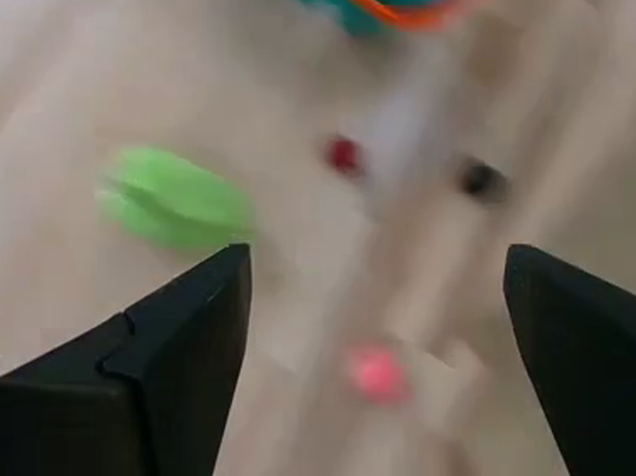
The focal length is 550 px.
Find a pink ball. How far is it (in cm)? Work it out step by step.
Position in the image: (379, 382)
Edges: (378, 347), (378, 401)
Size in the image = 401 - 347 = 54 px
Real size ≈ 3.4 cm
Depth = focal length × real size / size in the image = 550 × 3.4 / 54 = 34.6 cm
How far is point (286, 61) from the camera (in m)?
0.35
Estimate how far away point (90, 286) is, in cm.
31.5
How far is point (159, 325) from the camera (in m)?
0.07
